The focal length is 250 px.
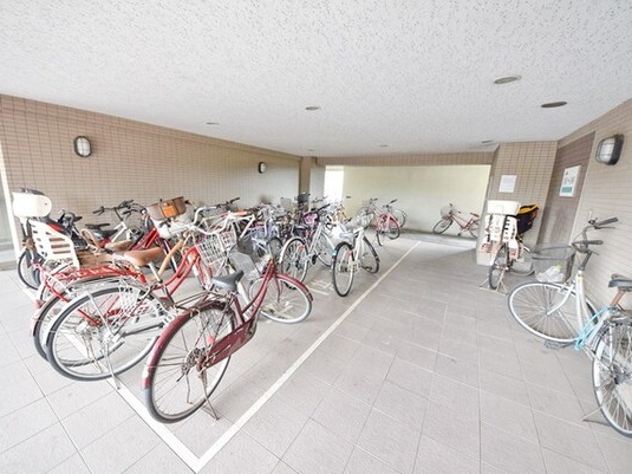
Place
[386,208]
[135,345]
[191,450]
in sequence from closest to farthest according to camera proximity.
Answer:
[191,450] < [135,345] < [386,208]

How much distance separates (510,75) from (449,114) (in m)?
1.07

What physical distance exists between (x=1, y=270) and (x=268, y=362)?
4.15 meters

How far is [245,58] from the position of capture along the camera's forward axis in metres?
1.72

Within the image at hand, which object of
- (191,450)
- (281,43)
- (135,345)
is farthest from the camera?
(135,345)

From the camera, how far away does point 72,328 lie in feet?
5.11

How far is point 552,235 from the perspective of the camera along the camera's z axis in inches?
163

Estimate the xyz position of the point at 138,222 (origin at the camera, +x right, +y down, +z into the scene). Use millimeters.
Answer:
(-2971, -235, 4025)

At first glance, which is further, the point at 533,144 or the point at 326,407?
the point at 533,144

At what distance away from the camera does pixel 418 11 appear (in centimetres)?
124

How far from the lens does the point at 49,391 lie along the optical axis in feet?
4.88

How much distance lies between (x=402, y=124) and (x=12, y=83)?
4.22 m

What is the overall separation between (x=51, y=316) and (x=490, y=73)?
3600 mm

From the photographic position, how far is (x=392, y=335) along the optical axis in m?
2.41

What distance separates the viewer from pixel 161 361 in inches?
50.3

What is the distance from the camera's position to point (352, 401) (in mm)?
1632

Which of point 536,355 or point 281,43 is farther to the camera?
point 536,355

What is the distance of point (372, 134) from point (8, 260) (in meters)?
5.65

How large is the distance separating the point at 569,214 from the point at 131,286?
502 centimetres

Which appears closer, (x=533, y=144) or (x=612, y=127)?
(x=612, y=127)

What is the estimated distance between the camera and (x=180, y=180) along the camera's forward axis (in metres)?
4.52

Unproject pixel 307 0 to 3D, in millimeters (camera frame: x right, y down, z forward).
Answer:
(-45, -1097, 1173)

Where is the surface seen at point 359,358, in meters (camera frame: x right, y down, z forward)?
(0.34, 0.97, 2.04)
